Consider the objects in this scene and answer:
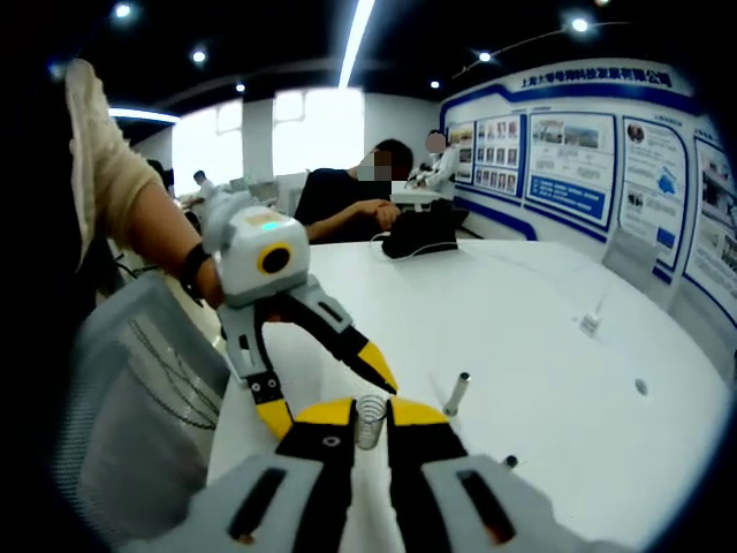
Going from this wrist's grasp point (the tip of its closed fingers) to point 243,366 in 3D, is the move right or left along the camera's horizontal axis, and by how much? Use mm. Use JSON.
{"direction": "left", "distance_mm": 93}

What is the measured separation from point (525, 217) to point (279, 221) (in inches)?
118.37

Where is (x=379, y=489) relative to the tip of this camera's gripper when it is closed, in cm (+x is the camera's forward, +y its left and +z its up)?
(2.6, -0.2, -11.1)

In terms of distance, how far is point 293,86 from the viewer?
10.606ft

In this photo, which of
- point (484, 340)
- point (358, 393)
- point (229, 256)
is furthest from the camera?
point (484, 340)

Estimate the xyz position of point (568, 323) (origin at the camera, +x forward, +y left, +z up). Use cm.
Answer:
(34.8, -37.5, -7.3)

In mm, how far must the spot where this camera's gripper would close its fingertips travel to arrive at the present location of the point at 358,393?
139

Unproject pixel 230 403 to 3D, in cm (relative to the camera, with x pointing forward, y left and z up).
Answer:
(21.8, 16.1, -13.5)

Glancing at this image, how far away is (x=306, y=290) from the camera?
21.1 centimetres

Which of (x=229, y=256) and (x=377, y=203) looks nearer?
(x=229, y=256)

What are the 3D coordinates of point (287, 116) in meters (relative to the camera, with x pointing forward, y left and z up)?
(3.515, 1.579, 3.129)

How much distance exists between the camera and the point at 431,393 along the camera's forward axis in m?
0.25

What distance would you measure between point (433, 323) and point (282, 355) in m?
0.23

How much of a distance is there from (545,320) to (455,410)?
0.922 ft

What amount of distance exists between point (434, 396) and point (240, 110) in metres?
5.24

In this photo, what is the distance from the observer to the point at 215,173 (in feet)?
12.02

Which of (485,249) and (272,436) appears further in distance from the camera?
(485,249)

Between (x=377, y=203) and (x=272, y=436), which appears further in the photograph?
(x=377, y=203)

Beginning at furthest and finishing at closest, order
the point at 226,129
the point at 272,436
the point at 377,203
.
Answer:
1. the point at 226,129
2. the point at 377,203
3. the point at 272,436

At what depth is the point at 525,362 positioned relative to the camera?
27.8 centimetres

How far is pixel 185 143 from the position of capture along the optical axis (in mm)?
3151

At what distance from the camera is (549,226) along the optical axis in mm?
2018

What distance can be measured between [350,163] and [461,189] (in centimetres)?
209.5

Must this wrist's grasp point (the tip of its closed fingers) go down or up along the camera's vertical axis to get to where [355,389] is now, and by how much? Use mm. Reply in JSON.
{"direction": "down", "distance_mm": 56}

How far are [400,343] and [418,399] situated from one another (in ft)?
0.31

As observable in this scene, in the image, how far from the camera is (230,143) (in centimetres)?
348.3

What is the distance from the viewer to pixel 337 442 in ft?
0.21
